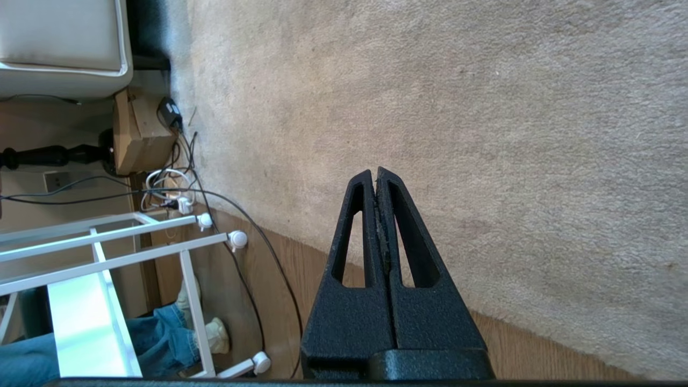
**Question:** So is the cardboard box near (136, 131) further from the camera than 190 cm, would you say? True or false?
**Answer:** False

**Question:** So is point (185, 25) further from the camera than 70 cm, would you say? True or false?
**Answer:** True

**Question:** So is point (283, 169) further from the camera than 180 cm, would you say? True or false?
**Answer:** False

